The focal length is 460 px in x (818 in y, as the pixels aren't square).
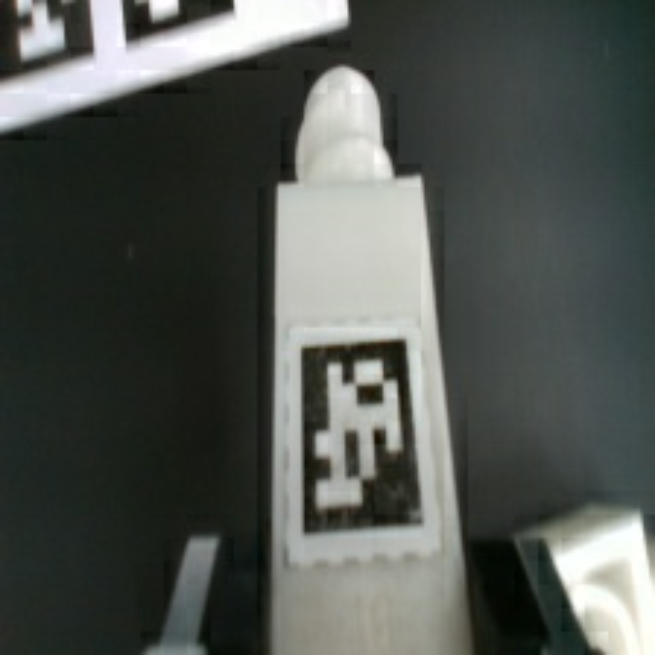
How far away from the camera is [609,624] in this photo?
0.558 ft

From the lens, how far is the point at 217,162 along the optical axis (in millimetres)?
198

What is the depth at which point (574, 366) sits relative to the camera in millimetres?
200

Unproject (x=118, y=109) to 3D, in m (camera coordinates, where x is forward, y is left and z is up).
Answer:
(0.197, 0.091, 0.051)

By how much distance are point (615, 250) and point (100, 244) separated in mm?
222

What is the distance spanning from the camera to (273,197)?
0.20 meters

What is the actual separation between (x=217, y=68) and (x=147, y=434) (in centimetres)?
9.2

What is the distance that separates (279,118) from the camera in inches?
7.95

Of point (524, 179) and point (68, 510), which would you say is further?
point (524, 179)

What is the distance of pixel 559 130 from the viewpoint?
0.21 meters

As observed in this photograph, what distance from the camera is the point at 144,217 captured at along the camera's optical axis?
19.3cm

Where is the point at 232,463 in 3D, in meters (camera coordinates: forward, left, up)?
(0.186, 0.040, -0.032)

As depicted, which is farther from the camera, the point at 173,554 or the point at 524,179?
the point at 524,179

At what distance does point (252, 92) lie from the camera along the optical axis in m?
0.20

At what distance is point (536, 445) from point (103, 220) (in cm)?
18.8
